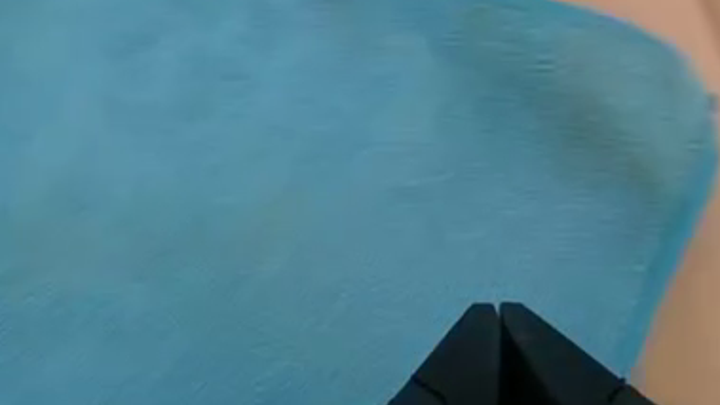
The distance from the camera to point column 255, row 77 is 6in.
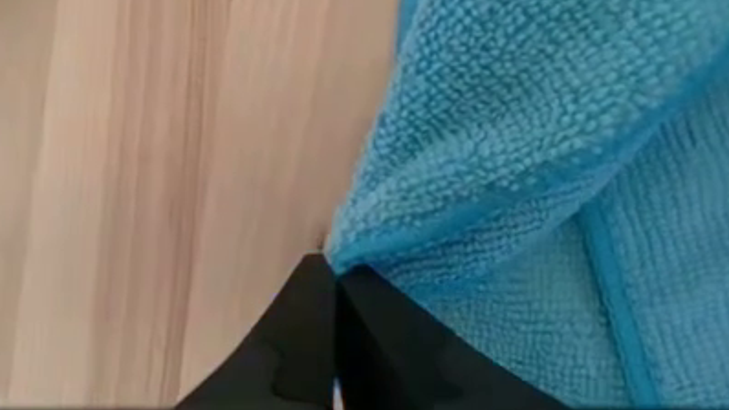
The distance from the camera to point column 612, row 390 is 5in.
